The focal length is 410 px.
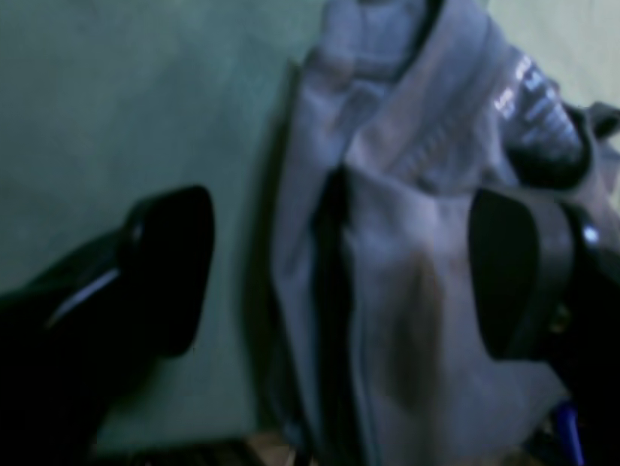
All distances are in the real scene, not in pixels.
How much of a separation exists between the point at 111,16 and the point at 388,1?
84 mm

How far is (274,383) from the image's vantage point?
0.148 metres

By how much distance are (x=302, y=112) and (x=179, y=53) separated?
0.133ft

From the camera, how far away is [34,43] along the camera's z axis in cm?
10.9

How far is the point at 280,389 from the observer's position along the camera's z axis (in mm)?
144

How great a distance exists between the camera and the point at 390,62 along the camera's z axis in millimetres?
129

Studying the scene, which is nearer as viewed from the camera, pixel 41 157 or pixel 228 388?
pixel 41 157

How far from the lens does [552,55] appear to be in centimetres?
24.6

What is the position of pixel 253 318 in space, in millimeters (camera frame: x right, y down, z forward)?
(-19, 30, 146)

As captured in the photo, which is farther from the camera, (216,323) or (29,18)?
(216,323)

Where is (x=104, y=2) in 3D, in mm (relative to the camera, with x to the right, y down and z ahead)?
(-55, -62, 116)

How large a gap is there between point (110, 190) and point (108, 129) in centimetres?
1.7

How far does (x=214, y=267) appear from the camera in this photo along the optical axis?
14.1 centimetres

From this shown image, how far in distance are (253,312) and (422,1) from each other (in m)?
0.119

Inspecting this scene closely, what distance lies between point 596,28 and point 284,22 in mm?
261

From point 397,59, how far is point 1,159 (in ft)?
0.371

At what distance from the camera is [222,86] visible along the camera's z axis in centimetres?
13.4

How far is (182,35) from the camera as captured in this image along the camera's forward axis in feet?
0.416

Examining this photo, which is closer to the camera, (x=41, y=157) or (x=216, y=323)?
(x=41, y=157)

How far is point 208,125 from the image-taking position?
13.4 centimetres

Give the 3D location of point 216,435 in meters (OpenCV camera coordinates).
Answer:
(-0.033, 0.073, 0.149)
